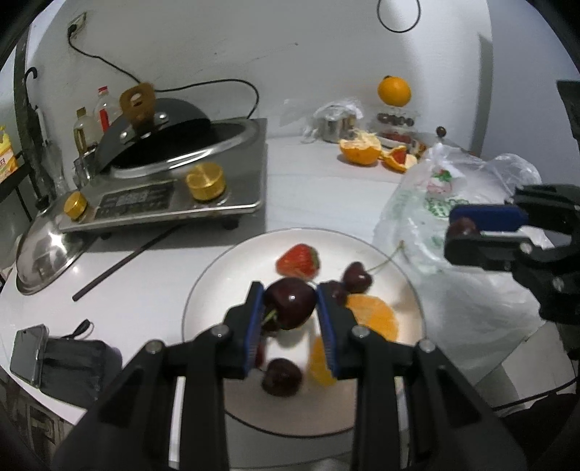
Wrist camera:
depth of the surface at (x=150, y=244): 264 millimeters
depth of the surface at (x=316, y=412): 110 millimeters
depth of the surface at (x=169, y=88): 474 millimeters
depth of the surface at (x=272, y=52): 470 millimeters
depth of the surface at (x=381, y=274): 190 millimeters
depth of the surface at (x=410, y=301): 156 millimeters
